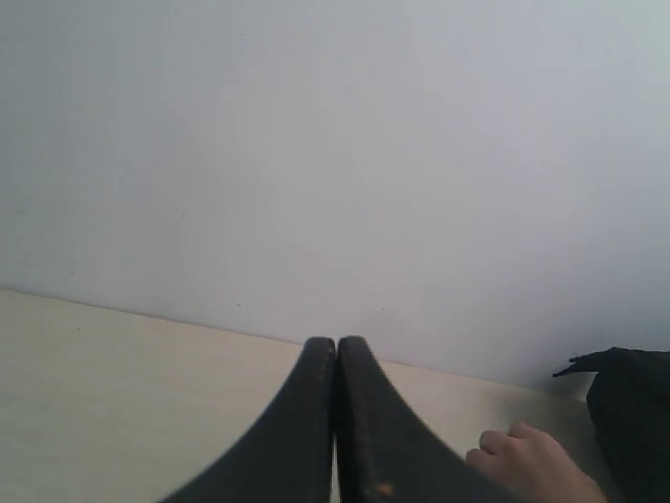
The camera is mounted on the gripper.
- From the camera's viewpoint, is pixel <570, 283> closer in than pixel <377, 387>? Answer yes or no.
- no
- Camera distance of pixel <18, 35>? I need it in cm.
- 61.7 cm
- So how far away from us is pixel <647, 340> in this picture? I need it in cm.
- 73.5 cm
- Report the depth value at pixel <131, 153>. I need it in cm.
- 66.5 cm
